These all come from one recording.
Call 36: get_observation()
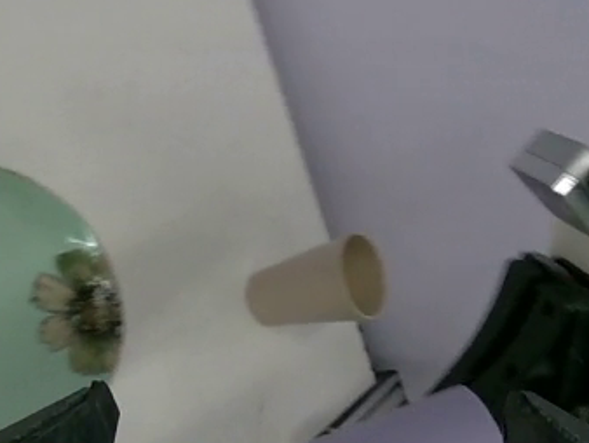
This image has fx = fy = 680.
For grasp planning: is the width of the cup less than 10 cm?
yes
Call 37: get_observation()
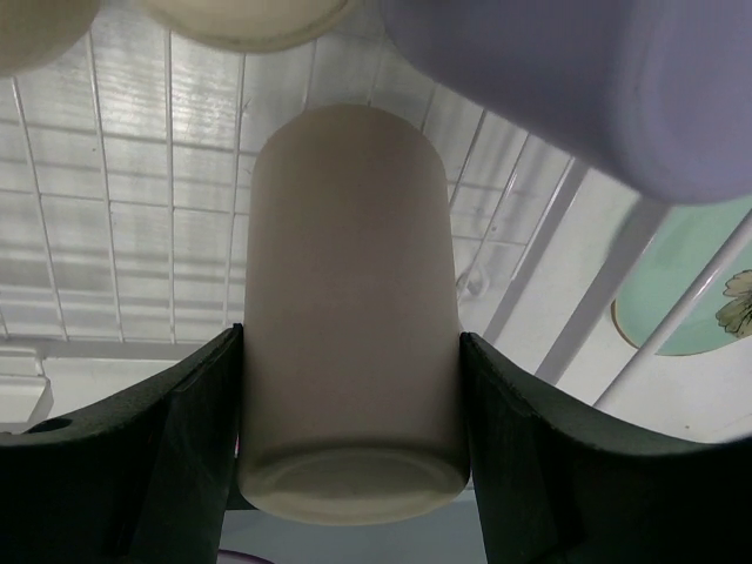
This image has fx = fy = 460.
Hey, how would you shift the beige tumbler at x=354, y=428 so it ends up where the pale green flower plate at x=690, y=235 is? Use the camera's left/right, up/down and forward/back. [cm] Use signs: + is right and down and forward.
(22.6, -6.7, 21.5)
